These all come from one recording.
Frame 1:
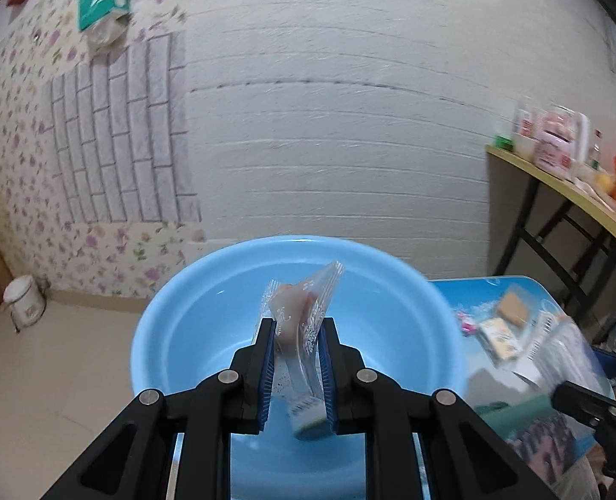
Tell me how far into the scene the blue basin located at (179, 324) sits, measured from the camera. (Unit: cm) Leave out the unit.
20.7
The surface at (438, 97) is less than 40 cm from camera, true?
No.
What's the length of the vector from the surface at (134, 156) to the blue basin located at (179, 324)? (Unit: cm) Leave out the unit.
69.6
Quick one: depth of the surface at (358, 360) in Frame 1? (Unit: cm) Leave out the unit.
8.7
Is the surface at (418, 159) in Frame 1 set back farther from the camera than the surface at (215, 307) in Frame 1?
Yes.
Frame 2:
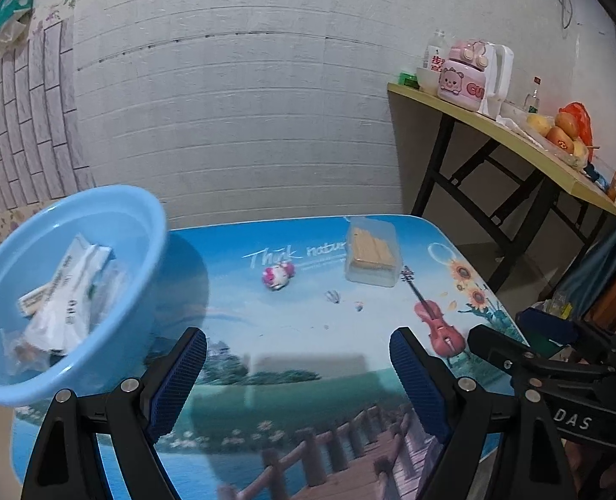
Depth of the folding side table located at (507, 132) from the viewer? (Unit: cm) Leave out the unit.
30.9
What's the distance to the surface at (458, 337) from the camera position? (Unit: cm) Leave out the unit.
23.8
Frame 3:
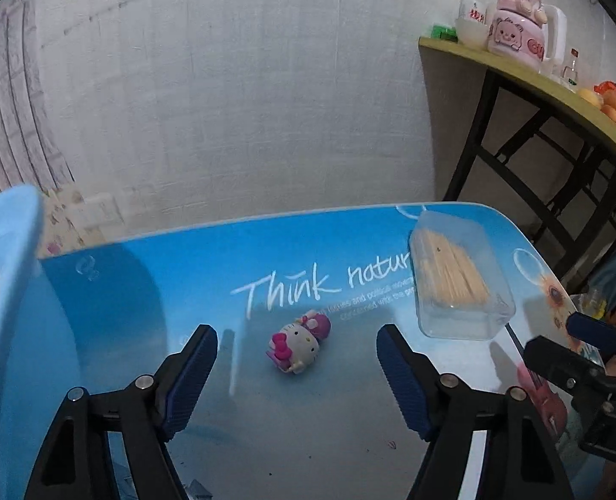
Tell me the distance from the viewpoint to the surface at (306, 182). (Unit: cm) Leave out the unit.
68.7
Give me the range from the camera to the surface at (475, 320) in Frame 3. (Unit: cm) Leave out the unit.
15.3
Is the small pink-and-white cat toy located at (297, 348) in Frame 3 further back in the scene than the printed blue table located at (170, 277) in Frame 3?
No.
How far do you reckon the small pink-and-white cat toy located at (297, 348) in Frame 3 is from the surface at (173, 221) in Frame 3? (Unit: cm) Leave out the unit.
68.6
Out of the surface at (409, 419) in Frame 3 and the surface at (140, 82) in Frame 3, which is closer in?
surface at (409, 419) in Frame 3
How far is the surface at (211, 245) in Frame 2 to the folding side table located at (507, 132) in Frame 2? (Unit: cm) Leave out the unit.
49.2
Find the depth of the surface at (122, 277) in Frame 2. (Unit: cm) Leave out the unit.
19.7
